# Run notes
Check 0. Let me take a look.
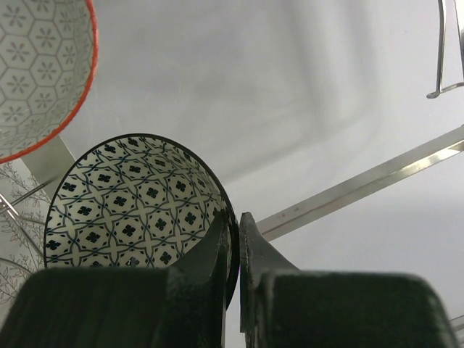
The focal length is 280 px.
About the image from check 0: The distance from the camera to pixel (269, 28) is 28.4 centimeters.
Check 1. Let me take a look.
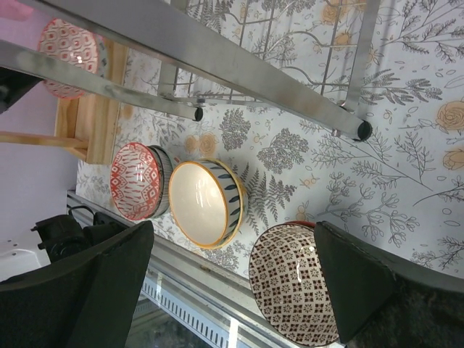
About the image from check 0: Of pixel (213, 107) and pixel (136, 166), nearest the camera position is pixel (136, 166).
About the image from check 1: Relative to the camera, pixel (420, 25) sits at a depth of 27.2 centimeters.
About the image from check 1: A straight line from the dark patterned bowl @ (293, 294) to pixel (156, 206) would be 22.1 centimeters long.
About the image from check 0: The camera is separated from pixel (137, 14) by 26.8 centimeters.
